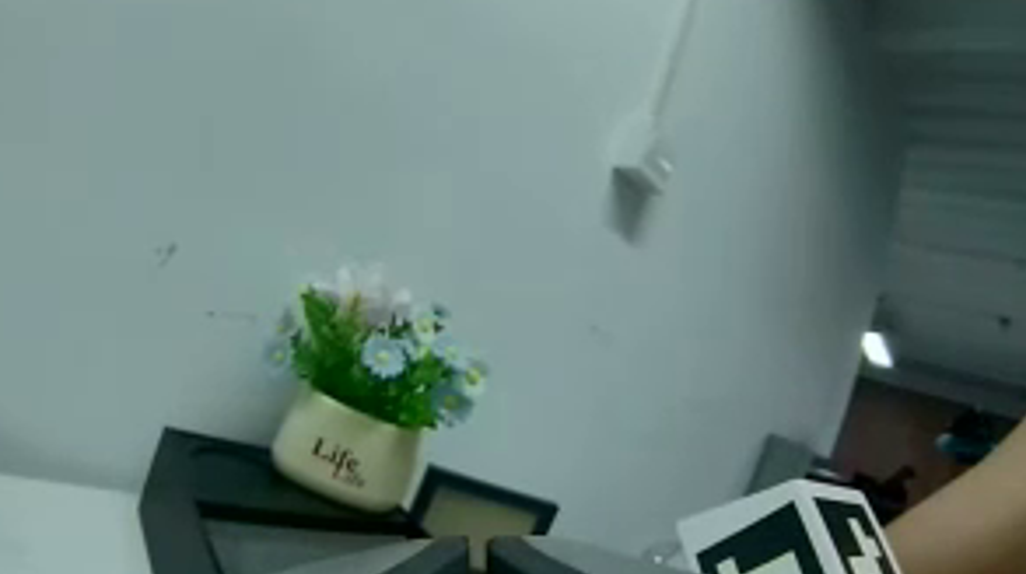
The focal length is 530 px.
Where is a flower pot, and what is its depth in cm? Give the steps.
Pixel: (330, 449)
Edges: (280, 426), (412, 481)
Size in pixels = sqrt((412 - 280)^2 + (481 - 426)^2) = 143 px
True size ≈ 12.0 cm
Distance from the camera = focal length * true size / size in pixels = 530 * 12.0 / 143 = 44.5 cm
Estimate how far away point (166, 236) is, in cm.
40.6
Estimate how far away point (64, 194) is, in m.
0.35
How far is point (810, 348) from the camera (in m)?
1.48
